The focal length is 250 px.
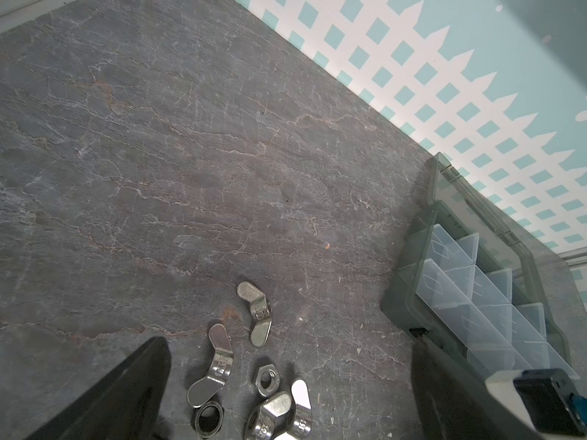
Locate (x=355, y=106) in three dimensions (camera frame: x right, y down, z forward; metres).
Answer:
(0.120, -0.206, 0.473)

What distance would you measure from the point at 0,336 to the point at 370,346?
0.312 metres

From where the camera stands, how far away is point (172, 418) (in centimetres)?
18.2

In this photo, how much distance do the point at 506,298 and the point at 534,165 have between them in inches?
14.97

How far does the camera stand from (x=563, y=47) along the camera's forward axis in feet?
1.309

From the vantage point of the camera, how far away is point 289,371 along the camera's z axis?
233 mm

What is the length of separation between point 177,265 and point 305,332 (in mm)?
140

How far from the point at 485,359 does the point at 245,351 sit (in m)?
0.313

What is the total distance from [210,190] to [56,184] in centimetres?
12.6

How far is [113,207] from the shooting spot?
0.700 feet

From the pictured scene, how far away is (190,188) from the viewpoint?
0.833ft

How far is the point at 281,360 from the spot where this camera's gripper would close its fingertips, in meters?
0.157

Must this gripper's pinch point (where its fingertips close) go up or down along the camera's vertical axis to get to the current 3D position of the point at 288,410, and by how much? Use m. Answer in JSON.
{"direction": "down", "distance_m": 0.103}

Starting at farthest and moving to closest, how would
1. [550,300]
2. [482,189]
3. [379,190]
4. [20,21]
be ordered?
[482,189] → [550,300] → [379,190] → [20,21]

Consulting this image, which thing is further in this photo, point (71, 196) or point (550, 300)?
point (550, 300)

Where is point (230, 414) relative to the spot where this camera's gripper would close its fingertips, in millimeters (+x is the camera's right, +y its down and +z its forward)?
(-48, 97, 104)

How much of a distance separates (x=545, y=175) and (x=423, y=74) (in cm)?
36.5

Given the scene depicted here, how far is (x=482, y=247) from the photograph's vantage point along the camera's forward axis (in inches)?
15.46

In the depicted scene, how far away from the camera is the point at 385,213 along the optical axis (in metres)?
0.390

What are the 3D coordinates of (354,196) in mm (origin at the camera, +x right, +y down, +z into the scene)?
(92, -34, 372)

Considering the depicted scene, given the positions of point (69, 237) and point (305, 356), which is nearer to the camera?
point (69, 237)

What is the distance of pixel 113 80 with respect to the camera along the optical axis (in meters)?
0.258

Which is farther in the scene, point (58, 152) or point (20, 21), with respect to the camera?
point (20, 21)

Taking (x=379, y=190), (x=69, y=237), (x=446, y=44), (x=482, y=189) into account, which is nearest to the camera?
(x=69, y=237)

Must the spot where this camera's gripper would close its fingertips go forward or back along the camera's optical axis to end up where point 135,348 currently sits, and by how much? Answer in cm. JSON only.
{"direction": "forward", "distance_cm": 9.0}

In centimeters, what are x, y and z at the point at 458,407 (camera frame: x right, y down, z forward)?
(4.5, 4.7, 6.9)

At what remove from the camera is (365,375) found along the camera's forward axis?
10.61 inches
